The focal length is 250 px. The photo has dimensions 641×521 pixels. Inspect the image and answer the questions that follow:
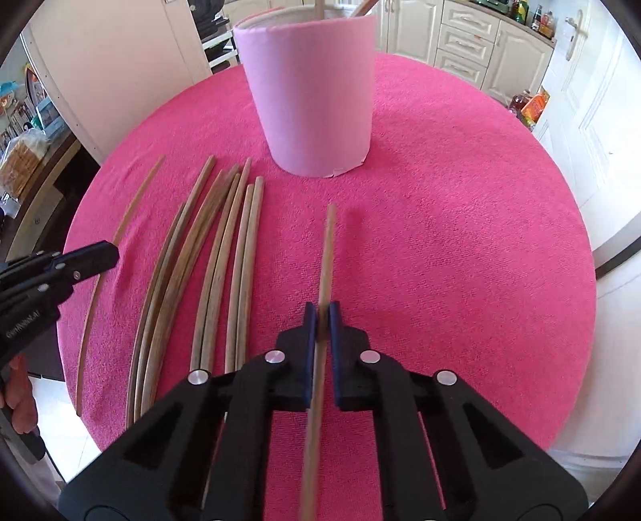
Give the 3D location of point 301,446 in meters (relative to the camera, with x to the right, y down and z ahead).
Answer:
(-0.010, 0.098, 0.091)

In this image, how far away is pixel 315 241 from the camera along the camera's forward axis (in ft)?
0.471

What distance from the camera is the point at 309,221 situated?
15.0 cm

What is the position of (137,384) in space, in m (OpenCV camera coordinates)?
(-0.117, 0.087, 0.104)

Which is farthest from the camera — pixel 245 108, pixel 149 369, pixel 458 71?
pixel 458 71

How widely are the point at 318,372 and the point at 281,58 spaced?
5.83 inches

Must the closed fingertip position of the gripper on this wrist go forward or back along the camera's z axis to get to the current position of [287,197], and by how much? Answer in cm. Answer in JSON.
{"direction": "forward", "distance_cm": 3.0}

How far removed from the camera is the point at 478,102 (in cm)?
20.3

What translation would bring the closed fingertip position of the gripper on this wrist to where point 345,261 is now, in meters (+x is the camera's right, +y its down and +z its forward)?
(0.012, -0.028, 0.007)

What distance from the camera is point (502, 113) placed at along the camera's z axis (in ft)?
0.643

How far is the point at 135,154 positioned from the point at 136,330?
206 mm

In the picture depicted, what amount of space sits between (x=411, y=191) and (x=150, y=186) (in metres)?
0.220

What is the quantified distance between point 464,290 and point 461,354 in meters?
0.036

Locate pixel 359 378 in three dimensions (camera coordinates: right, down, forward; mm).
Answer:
(12, 44, 73)

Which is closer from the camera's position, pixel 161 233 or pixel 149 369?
pixel 149 369

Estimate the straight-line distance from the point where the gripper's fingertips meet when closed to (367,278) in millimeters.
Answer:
30

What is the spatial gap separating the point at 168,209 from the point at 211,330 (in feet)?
0.349

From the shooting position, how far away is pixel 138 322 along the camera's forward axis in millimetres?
127

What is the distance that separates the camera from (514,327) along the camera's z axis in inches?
4.20

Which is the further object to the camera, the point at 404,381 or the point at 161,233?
the point at 161,233

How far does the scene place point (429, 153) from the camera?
0.552 ft

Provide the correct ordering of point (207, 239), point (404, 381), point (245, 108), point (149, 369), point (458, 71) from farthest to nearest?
point (458, 71) > point (245, 108) > point (207, 239) > point (149, 369) > point (404, 381)

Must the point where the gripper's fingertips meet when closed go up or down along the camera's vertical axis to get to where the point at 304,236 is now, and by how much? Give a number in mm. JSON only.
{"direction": "up", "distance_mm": 42}

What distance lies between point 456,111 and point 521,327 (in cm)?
20.4

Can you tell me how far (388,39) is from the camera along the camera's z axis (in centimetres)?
137.8

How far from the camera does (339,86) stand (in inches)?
4.20

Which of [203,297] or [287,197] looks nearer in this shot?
[203,297]
